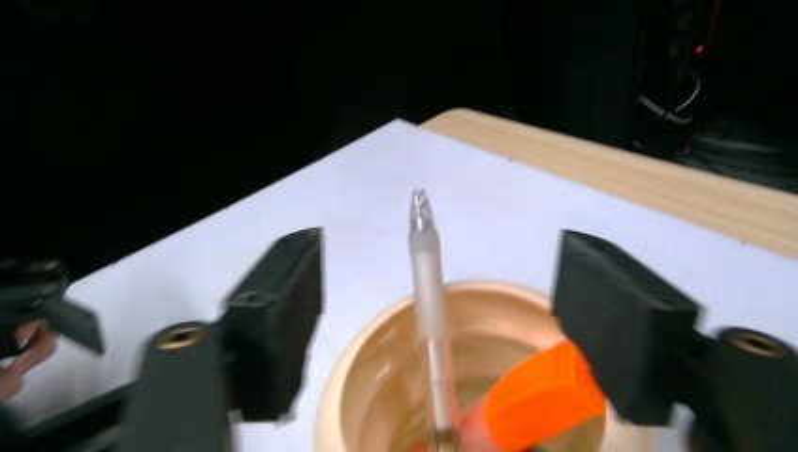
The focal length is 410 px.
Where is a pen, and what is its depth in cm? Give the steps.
Position in the image: (424, 240)
Edges: (416, 322), (446, 319)
Span in the image = √((446 − 416)² + (322 − 319)²) = 30 px
True span ≈ 1.1 cm
Distance = focal length × true span / span in the image = 410 × 1.1 / 30 = 15.0 cm
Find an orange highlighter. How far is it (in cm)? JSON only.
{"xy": [544, 398], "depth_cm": 11.8}
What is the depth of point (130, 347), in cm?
32.4
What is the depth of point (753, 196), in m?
0.319
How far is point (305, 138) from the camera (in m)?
1.056
